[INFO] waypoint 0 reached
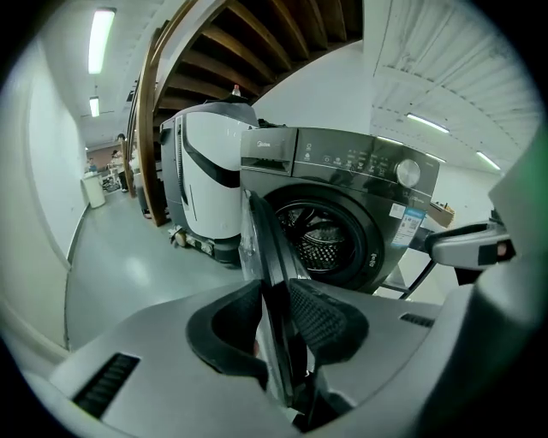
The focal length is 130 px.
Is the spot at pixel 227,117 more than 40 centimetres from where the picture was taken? yep
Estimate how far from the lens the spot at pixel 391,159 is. The camera is 23.5 centimetres from the spot at pixel 391,159.
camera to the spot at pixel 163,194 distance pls Roughly 131.2 centimetres from the viewpoint.
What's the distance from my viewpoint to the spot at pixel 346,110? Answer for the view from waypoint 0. About 124.4 centimetres from the camera.
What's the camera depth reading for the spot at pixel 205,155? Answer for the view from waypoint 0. Maybe 61.5 centimetres.
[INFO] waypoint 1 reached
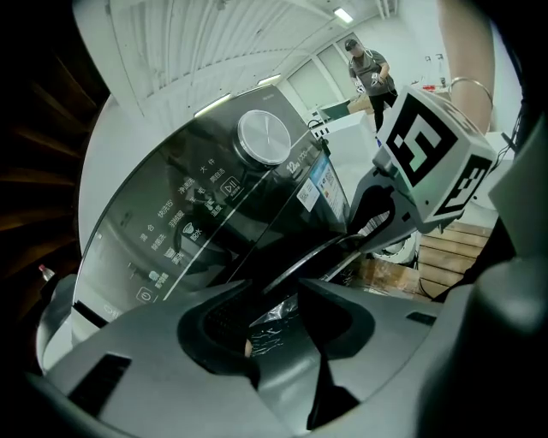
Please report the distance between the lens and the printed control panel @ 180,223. Maybe 9.8 centimetres.
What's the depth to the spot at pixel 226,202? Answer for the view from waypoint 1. I'd say 12.0 centimetres.
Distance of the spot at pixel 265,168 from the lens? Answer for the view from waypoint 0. Maybe 39.6 centimetres.
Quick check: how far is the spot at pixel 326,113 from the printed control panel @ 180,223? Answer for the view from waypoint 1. Around 473.3 centimetres.
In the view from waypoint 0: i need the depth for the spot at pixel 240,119 64.0 centimetres, roughly.
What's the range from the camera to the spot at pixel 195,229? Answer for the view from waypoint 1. It's roughly 10.6 centimetres from the lens.
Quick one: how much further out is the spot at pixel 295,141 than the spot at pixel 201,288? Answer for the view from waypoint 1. My estimate is 5.8 centimetres.
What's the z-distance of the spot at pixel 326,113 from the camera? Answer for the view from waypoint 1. The depth is 317.8 centimetres.
